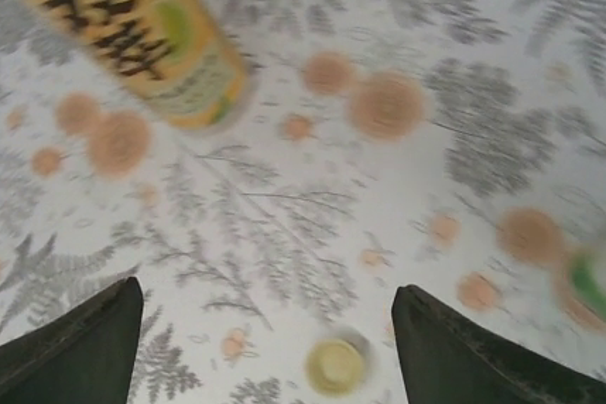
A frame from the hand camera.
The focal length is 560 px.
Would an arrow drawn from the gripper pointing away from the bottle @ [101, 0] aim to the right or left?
right

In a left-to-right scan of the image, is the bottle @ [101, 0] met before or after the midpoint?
before

